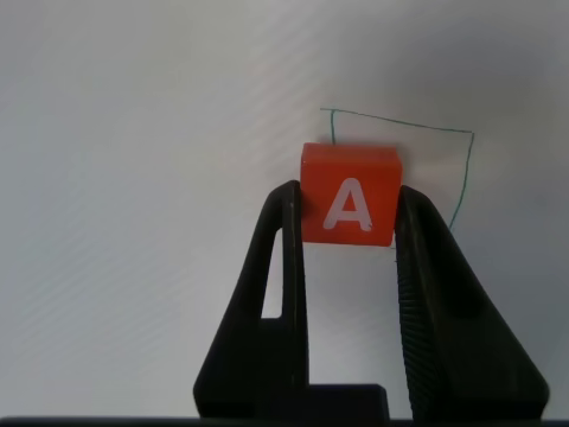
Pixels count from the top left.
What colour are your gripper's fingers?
The gripper's fingers are black.
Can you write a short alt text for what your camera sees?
A gripper's two fingers on either side of a lettered block, above a pale surface with a hand-drawn outline.
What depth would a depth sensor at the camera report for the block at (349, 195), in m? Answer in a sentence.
Its depth is about 0.116 m.
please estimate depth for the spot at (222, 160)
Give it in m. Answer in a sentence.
The camera is 0.145 m from the spot at (222, 160).
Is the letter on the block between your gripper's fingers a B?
No, the letter on the block is an A.
